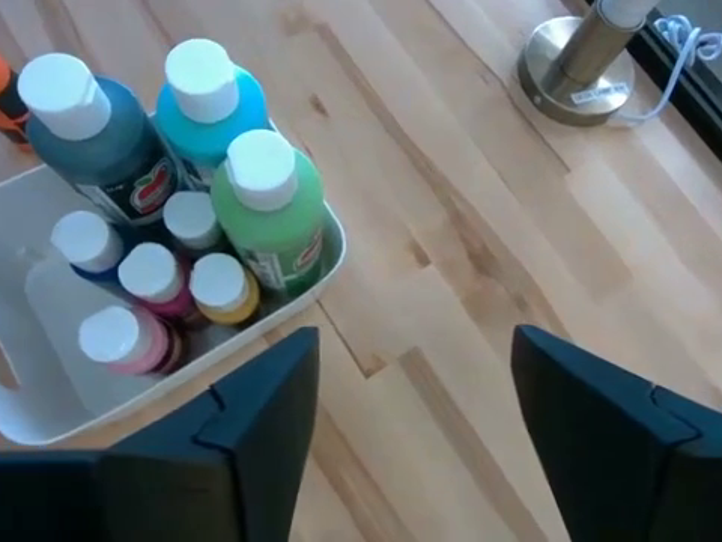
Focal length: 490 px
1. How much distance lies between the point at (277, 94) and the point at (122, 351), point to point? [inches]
roughly 9.6 inches
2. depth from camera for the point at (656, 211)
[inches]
Approximately 15.4 inches.
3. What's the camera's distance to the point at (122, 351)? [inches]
Approximately 9.1 inches.
